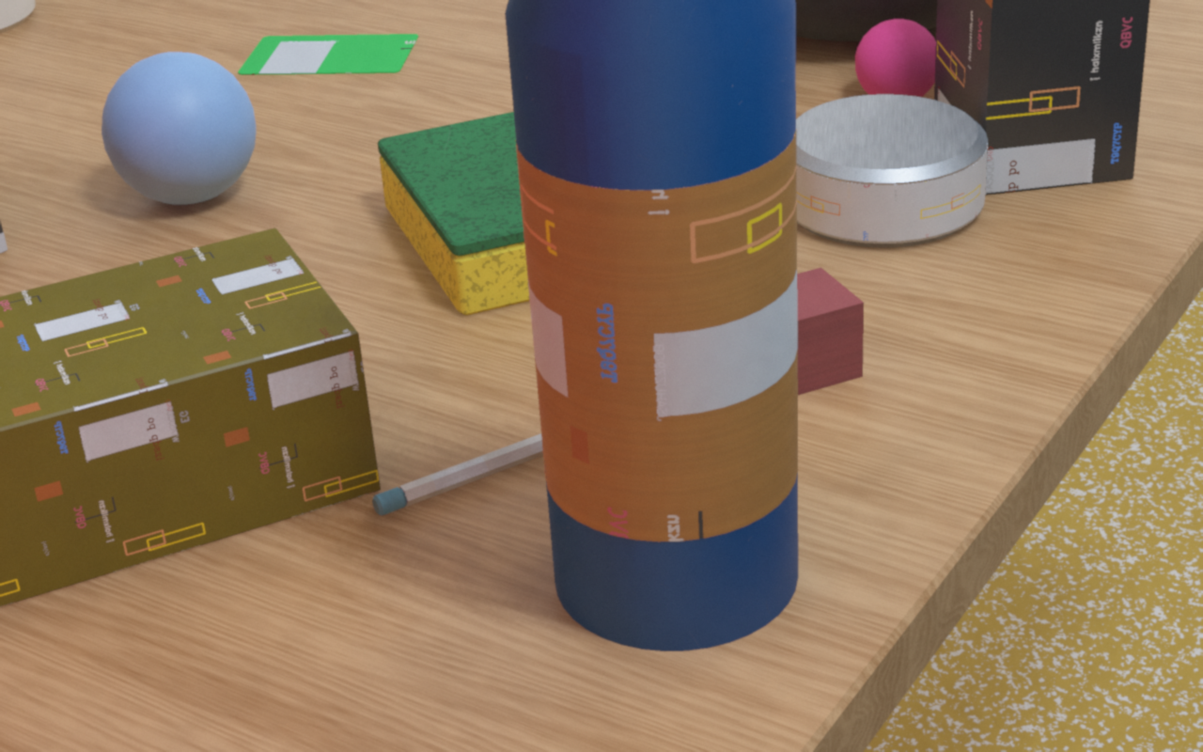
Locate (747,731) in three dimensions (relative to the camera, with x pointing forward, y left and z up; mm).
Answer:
(526, -41, -99)

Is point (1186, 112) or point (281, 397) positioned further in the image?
point (1186, 112)

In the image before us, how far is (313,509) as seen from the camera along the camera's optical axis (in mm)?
631

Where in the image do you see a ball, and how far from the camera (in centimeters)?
(179, 128), 80.3 centimeters

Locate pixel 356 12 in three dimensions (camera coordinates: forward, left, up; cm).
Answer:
(104.9, 13.6, 20.2)

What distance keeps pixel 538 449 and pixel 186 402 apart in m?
0.12

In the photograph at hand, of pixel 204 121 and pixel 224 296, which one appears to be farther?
pixel 204 121

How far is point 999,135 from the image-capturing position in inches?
31.21

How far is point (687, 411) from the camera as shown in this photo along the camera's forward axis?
0.52 meters

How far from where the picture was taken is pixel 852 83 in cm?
92.2

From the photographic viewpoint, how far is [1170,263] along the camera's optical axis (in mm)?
746

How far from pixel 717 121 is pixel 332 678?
0.20 m

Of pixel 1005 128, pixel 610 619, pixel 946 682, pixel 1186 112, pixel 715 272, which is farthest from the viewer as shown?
pixel 946 682

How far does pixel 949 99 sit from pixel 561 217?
389 mm

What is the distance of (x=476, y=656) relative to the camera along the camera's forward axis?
22.10 inches

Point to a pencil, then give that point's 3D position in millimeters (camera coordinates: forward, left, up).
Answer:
(458, 476), at (635, 48, -34)

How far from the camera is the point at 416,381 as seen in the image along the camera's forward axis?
0.70 meters

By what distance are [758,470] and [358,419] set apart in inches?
6.00

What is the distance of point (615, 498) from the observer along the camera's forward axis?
53.4cm
